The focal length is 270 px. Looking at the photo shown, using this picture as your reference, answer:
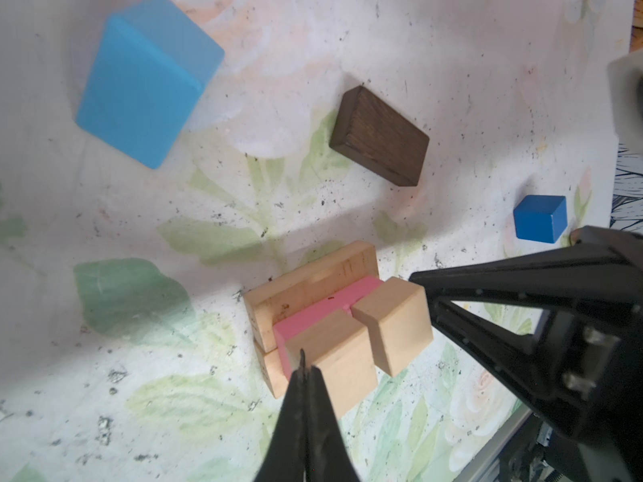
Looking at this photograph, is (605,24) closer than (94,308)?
No

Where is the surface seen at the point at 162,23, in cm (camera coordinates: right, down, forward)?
(-5.3, -6.7, 8.4)

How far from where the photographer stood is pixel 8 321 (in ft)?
0.285

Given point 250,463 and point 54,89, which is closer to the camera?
point 54,89

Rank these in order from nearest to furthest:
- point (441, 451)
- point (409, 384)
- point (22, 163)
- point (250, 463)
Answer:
1. point (22, 163)
2. point (250, 463)
3. point (409, 384)
4. point (441, 451)

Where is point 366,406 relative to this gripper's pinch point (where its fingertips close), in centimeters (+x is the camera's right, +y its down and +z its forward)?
(3.7, 5.9, 9.8)

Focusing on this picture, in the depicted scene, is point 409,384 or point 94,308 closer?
point 94,308

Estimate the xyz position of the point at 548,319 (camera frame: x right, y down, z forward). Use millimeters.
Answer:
(101, 33, 129)

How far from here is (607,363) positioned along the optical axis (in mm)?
102

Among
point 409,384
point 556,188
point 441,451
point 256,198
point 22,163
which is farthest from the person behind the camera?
point 556,188

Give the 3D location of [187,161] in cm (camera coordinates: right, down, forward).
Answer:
(-5.6, -3.1, 10.9)

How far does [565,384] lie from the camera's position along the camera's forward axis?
0.378 feet

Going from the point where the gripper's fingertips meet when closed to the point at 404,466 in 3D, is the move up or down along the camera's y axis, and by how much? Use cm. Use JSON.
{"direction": "down", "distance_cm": 12.3}

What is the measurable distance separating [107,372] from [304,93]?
14.3 centimetres

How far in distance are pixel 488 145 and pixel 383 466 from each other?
0.251 metres

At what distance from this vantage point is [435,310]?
0.140 m

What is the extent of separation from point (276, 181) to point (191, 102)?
52mm

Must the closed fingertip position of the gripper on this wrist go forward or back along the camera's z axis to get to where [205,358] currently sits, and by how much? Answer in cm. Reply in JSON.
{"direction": "forward", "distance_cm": 3.0}

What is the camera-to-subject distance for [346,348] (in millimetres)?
105

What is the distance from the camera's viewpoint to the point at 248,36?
0.376 feet

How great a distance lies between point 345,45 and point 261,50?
1.94 inches

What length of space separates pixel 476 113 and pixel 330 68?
0.449 feet

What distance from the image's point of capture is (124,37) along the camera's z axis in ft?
0.236

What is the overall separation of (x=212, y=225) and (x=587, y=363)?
15.8 cm

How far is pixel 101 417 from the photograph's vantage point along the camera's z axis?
10.6 centimetres

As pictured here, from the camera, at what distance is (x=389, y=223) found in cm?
17.9

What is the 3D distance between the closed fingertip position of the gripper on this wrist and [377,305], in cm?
4.7
